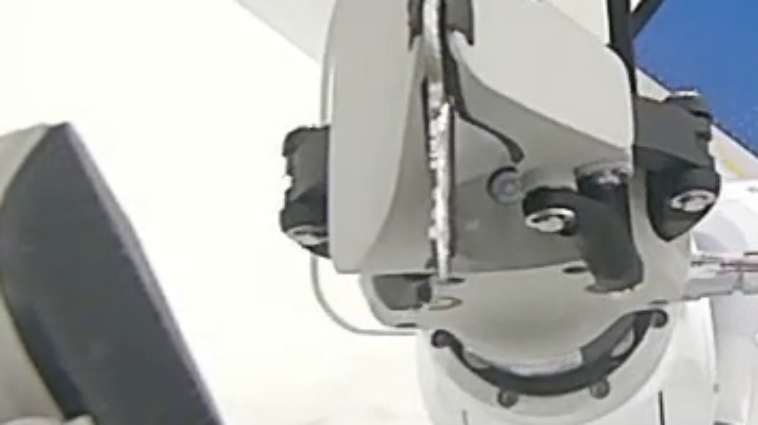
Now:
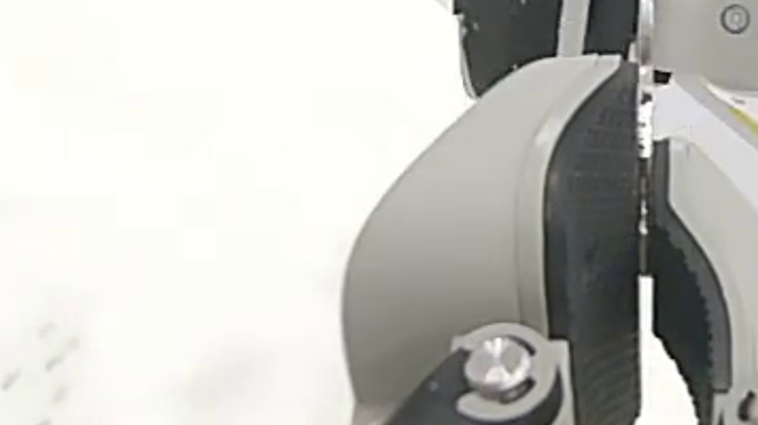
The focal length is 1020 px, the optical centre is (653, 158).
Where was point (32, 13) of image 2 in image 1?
out of view
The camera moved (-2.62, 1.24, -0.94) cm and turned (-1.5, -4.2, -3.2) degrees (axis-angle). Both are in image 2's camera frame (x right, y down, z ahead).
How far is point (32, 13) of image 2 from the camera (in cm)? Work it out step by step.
In image 1: out of view, so can't triangulate
Estimated depth ≈ 42.0 cm
